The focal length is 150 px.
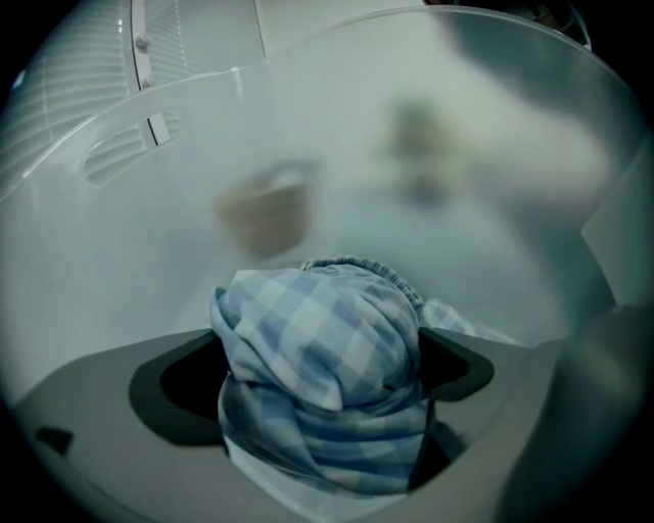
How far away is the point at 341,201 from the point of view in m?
0.305

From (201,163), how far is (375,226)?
1.417ft

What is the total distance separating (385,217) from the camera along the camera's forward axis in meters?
0.289

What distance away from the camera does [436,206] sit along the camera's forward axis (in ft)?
0.894

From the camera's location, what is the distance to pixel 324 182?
31.4cm

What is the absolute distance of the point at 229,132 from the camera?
1.100 feet

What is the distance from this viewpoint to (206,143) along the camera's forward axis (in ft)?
0.912

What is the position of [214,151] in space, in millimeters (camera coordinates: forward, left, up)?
(305, 303, 288)

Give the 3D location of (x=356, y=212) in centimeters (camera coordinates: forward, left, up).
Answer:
(29.9, -5.7, 9.3)

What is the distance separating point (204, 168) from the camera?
0.288 m

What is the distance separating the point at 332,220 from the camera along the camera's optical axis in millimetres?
303

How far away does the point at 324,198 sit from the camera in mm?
310

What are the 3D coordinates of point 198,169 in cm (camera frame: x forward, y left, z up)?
(27.0, 30.6, 21.5)
